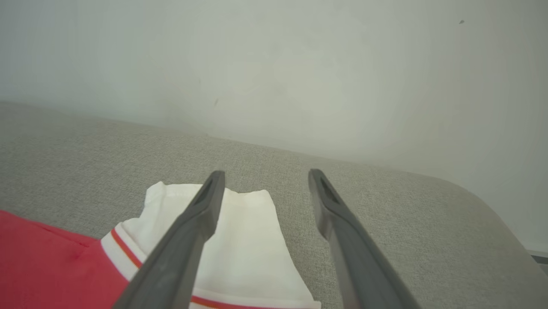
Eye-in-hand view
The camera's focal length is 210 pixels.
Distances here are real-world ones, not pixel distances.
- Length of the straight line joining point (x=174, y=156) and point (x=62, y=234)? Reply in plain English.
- Best guess: 128 millimeters.
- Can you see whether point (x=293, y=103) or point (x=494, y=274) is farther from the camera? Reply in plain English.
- That would be point (x=293, y=103).
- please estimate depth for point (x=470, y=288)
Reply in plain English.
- Roughly 168 millimeters from the viewpoint.
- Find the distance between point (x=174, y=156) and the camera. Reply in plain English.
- Roughly 254 millimeters.
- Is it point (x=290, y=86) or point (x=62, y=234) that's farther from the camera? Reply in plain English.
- The more distant is point (x=290, y=86).
